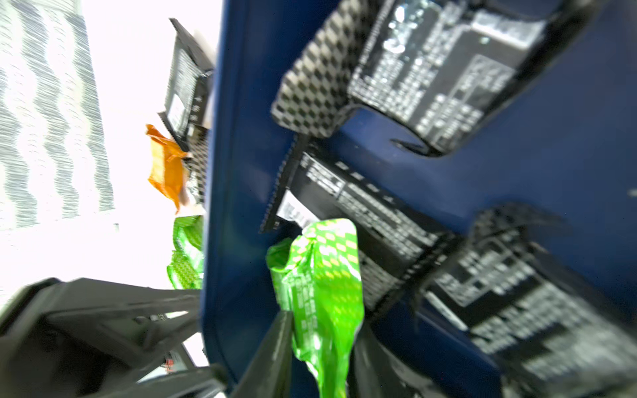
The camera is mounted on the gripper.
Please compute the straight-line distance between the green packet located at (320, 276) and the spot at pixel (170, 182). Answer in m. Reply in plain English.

In the real scene, the green packet located at (320, 276) and the spot at pixel (170, 182) are separated by 0.208 meters, point to point.

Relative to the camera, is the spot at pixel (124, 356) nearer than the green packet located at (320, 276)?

no

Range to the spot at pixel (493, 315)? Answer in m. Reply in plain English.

The spot at pixel (493, 315) appears at a camera distance of 0.065 meters.

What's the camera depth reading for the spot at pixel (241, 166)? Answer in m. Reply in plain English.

From where the picture was taken, the spot at pixel (241, 166) is about 0.083 meters away.

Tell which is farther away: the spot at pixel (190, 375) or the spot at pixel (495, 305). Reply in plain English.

Given the spot at pixel (190, 375) and the spot at pixel (495, 305), the farther one from the lens is the spot at pixel (190, 375).

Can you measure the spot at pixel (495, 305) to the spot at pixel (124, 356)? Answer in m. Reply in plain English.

The spot at pixel (495, 305) and the spot at pixel (124, 356) sit about 0.183 meters from each other.

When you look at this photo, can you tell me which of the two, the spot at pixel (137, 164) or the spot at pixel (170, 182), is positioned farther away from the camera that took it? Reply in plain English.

Of the spot at pixel (137, 164) and the spot at pixel (170, 182), the one with the larger depth is the spot at pixel (137, 164).

